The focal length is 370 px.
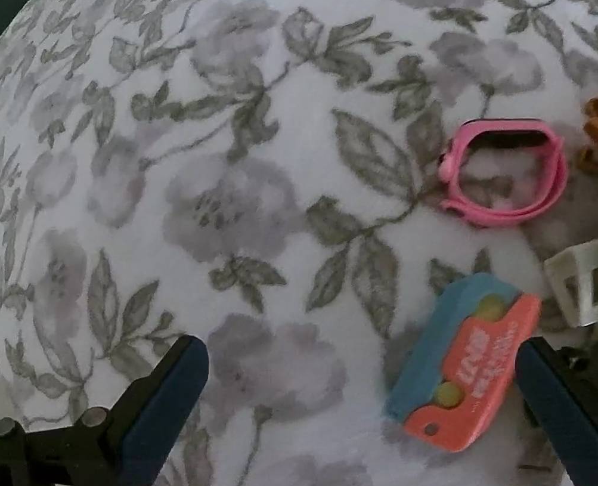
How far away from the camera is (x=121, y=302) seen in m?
0.186

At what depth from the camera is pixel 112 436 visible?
2.61 inches

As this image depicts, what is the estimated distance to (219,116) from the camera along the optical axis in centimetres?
19.7

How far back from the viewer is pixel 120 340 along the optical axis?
0.181 metres

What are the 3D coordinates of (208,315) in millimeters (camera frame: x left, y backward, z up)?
(44, -172, -35)

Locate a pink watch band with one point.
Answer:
(503,178)

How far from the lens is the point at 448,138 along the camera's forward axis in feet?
0.538

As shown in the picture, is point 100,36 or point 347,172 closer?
point 347,172

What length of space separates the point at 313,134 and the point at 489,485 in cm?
19.2

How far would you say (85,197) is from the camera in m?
0.210

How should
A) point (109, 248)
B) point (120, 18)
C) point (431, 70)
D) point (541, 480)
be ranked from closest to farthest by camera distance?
point (541, 480), point (431, 70), point (109, 248), point (120, 18)

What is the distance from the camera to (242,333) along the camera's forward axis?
0.544 feet

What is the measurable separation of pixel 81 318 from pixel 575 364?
0.836ft

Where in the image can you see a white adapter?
[593, 295]

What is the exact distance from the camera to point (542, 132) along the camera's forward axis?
5.39 inches

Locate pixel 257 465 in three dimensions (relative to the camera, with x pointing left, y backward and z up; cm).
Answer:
(2.3, -15.0, -10.4)

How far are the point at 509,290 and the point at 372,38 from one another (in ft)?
0.518

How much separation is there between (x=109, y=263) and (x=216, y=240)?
0.072 meters

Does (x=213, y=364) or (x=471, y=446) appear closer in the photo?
(x=471, y=446)
